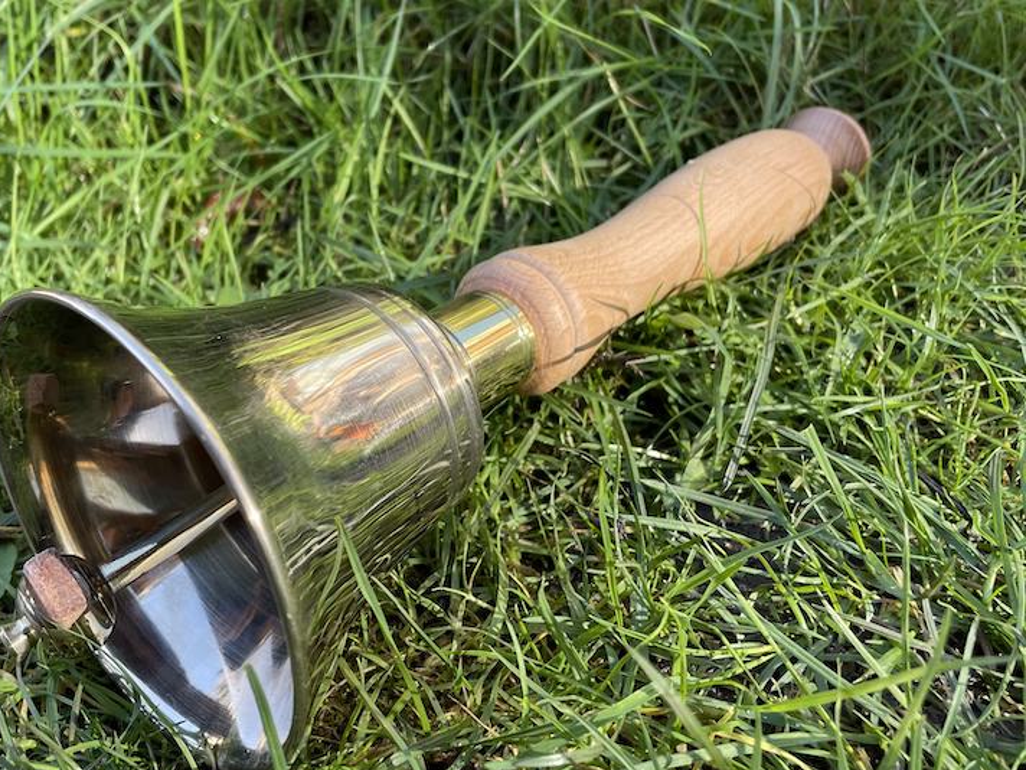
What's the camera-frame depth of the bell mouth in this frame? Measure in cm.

39.4 centimetres

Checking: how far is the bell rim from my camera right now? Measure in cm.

30.7 centimetres

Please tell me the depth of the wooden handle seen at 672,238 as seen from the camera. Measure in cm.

41.0 centimetres

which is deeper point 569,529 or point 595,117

point 595,117

